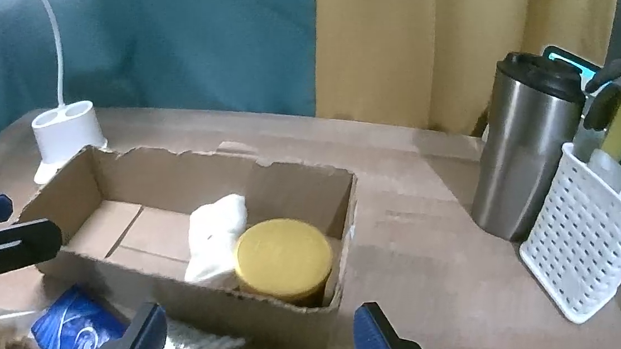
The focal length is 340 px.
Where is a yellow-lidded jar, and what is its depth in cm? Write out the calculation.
Location: (284, 260)
Endpoints: (236, 245), (330, 271)
Span in the image = √((330 - 236)² + (271 - 245)²) = 98 px
Actual span ≈ 5.5 cm
Distance = focal length × actual span / span in the image = 340 × 5.5 / 98 = 19.1 cm
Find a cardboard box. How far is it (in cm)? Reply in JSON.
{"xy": [120, 210], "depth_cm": 32.3}
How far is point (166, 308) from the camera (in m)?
0.210
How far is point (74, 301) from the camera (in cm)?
22.3
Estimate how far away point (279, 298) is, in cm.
17.4
